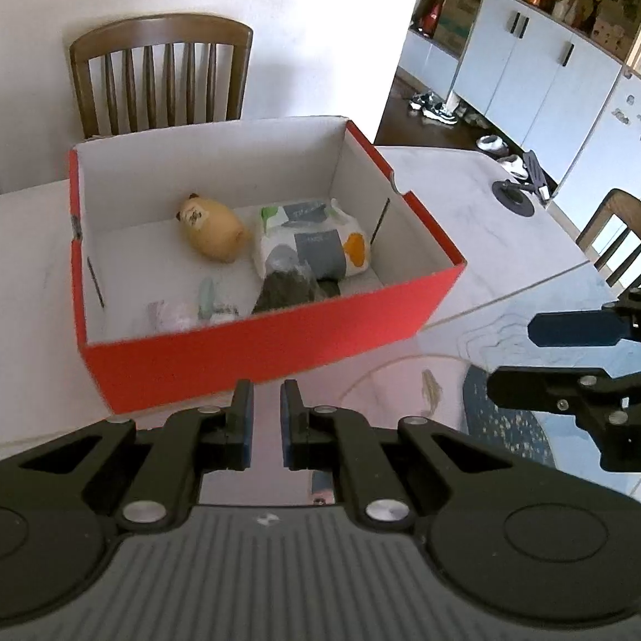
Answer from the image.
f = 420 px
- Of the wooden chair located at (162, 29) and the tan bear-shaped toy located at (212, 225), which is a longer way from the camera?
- Probably the wooden chair.
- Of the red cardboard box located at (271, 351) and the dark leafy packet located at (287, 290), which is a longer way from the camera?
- Probably the dark leafy packet.
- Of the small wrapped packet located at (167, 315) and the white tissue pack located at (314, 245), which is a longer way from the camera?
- Probably the white tissue pack.
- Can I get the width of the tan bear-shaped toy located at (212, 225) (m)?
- Around 0.051 m across.
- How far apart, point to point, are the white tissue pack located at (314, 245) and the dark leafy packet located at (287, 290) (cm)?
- They're about 5.7 cm apart.
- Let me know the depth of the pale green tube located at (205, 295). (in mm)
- I'd say 340 mm.
